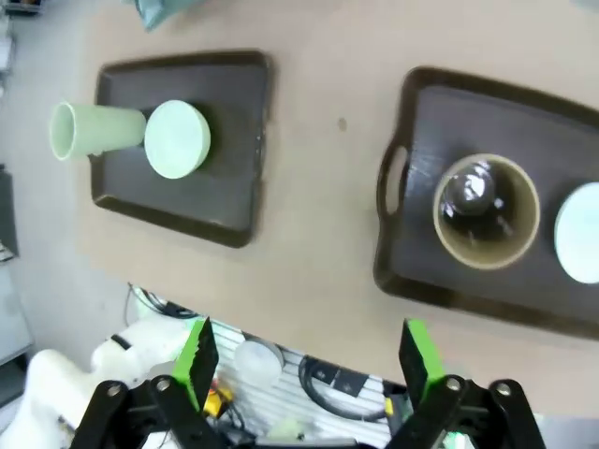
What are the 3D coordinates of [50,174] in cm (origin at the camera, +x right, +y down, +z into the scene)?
(-191.9, -43.0, 207.4)

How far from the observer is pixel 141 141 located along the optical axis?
538 mm

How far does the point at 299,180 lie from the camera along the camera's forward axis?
0.463 metres

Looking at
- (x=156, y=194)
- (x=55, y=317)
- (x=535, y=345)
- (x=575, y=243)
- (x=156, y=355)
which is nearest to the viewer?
(x=575, y=243)

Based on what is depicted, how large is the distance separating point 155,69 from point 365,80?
14.13 inches

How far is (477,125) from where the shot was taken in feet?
1.177

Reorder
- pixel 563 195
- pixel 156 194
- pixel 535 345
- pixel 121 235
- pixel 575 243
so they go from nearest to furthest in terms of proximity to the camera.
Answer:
pixel 575 243 → pixel 563 195 → pixel 535 345 → pixel 156 194 → pixel 121 235

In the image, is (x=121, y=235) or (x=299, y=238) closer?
(x=299, y=238)

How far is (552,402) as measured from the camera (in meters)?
0.390

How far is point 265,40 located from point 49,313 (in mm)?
3435

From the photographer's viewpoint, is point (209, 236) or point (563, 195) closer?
point (563, 195)

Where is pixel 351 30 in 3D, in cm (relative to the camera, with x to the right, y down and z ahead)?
(6.6, -26.1, 38.7)

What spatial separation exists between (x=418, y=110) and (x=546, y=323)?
0.328 meters

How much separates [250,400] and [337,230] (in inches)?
23.48

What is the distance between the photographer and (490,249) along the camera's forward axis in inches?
11.07

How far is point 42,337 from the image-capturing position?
2869mm

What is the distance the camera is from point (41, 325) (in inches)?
109.59

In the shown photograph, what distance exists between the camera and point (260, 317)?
543mm

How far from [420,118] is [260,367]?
58.0cm

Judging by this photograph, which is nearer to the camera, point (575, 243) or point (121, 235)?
point (575, 243)

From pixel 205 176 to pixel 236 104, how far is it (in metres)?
0.123

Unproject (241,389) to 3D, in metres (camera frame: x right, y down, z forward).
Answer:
(-0.157, 0.415, 0.811)

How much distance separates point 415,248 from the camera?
42.3 centimetres
